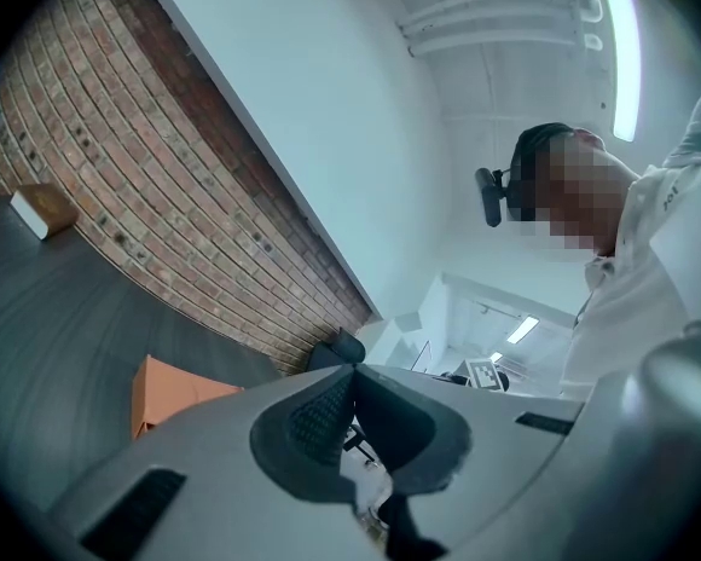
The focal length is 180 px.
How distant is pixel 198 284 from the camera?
575mm

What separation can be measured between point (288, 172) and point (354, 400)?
701 mm

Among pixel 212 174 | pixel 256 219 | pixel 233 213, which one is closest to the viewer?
pixel 212 174

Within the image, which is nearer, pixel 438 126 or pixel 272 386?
pixel 272 386

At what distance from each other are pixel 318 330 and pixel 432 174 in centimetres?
154.0

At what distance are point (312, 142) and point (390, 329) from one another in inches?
55.25

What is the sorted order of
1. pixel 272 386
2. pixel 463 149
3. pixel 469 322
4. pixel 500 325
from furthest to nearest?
1. pixel 469 322
2. pixel 500 325
3. pixel 463 149
4. pixel 272 386

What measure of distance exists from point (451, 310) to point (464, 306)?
392 mm

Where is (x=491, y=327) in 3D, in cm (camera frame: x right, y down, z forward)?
(288.4, 96.7, 316.8)

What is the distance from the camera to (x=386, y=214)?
1062 mm

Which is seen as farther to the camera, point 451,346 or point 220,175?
point 451,346

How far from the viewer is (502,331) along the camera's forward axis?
3.052 m

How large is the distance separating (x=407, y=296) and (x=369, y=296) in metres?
0.475

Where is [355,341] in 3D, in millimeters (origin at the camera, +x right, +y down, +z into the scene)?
(38, 425, 1233)

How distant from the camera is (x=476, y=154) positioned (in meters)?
1.337

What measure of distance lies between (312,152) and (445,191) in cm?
160.2

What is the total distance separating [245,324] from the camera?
2.508 feet

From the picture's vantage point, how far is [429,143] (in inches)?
47.04

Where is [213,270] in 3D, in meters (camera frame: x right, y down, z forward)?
(-0.527, -0.038, 0.604)

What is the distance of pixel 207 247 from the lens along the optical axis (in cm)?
56.3

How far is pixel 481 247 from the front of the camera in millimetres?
1560

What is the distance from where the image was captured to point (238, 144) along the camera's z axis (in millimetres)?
509

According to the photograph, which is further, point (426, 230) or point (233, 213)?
point (426, 230)
